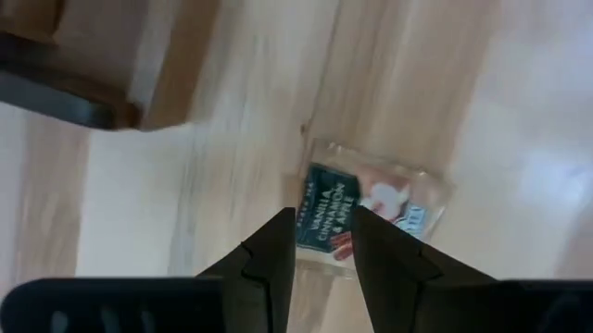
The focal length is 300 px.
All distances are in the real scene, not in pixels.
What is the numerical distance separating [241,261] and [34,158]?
13.0cm

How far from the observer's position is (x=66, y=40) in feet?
0.391

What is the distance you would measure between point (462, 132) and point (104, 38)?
16.9 centimetres

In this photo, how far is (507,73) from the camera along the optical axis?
14.7 cm

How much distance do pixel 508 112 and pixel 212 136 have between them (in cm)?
14.8

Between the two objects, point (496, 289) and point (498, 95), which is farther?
point (498, 95)

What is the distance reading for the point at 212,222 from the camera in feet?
0.491

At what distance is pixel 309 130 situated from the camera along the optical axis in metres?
0.144

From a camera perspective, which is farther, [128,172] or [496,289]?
[128,172]

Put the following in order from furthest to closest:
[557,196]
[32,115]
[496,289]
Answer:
1. [557,196]
2. [32,115]
3. [496,289]

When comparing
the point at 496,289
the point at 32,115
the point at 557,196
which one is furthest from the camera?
the point at 557,196

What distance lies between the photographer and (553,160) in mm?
160

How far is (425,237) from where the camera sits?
0.160m

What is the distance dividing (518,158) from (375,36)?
0.100 metres

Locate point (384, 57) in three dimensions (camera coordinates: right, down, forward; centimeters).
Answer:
(4.0, -5.2, 14.0)

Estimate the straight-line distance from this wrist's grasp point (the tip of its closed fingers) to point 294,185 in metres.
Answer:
0.043

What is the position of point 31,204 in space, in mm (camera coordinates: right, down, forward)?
(-125, 17, 140)

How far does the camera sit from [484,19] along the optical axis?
0.461 feet

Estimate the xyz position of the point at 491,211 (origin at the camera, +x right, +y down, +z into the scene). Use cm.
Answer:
(10.5, 2.3, 16.3)

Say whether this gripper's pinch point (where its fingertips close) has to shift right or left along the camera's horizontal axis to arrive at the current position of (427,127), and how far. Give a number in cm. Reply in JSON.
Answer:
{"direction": "right", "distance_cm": 5.4}

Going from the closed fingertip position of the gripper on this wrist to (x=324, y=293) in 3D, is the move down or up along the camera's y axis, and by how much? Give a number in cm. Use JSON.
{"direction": "down", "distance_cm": 4.9}

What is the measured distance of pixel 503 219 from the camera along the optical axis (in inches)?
6.48

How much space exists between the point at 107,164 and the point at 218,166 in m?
0.051

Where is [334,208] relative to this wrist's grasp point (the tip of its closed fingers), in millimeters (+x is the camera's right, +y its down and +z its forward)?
(8, 0, 40)

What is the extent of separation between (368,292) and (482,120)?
0.114m

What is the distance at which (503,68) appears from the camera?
146 mm

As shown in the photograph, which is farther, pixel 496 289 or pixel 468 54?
pixel 468 54
